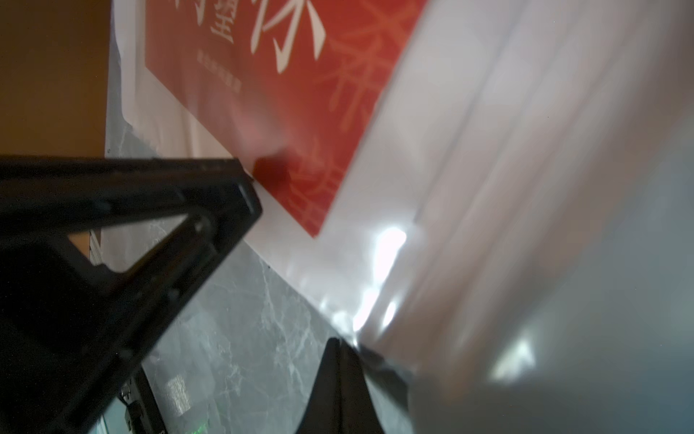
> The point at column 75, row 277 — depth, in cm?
~7.7 cm
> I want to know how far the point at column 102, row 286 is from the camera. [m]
~0.082 m
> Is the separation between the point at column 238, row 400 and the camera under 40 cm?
yes
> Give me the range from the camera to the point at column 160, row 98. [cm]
~15.5 cm
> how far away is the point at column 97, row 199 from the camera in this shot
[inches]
~2.0 in
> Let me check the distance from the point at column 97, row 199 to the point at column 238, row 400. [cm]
~15.7 cm
